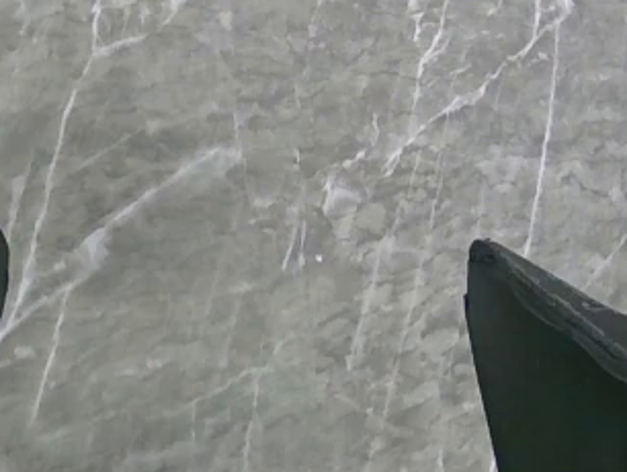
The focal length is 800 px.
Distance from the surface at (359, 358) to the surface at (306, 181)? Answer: 3.8 inches.
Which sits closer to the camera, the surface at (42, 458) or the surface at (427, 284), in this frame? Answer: The surface at (42, 458).
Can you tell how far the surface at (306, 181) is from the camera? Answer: 17.0 inches.
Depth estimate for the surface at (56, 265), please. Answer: 14.1 inches.
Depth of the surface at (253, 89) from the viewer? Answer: 16.6 inches.
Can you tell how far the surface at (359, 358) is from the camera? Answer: 17.1 inches.
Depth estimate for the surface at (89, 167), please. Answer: 14.6 inches.
